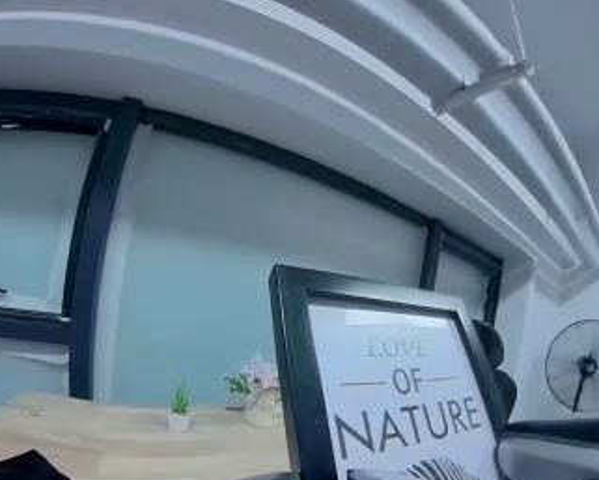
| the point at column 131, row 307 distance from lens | 1013 mm. |
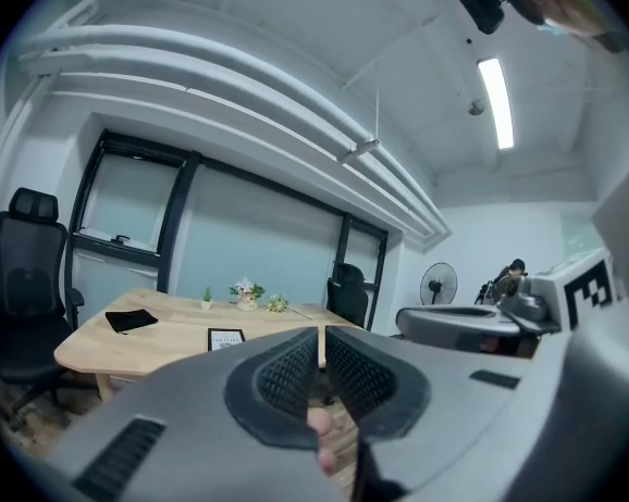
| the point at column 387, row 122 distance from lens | 1800 mm. |
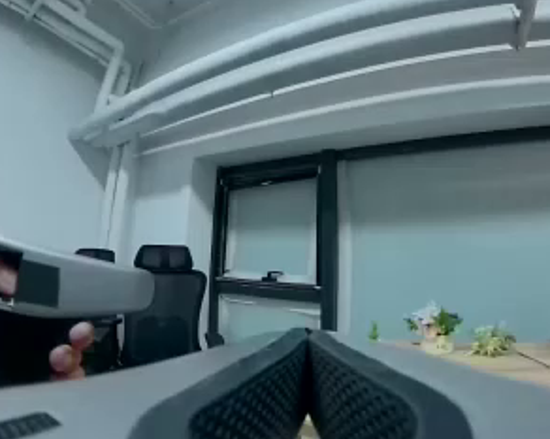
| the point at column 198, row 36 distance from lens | 2161 mm. |
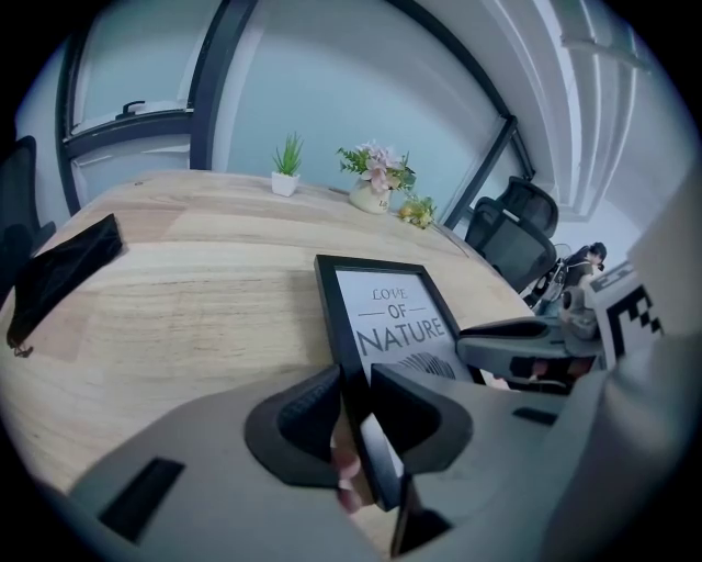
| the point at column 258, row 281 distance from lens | 149 mm. |
